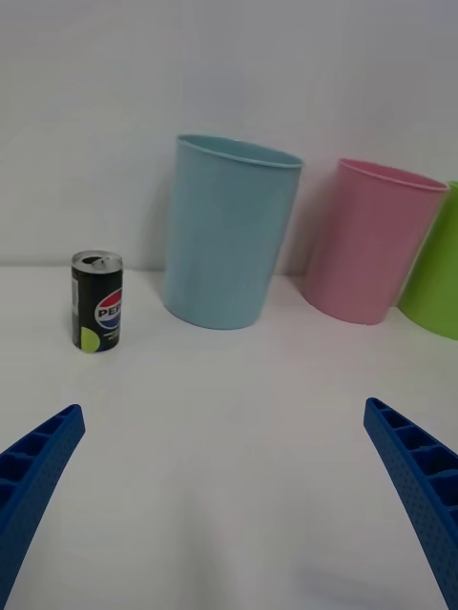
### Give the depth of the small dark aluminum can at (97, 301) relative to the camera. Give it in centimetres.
~38.4 cm

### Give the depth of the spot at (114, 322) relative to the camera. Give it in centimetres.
~41.3 cm

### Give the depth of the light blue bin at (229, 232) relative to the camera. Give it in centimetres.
~43.7 cm

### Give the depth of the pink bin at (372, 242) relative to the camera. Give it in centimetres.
~53.4 cm

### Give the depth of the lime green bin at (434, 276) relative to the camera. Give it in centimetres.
~60.6 cm

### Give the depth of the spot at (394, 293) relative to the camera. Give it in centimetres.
~59.7 cm

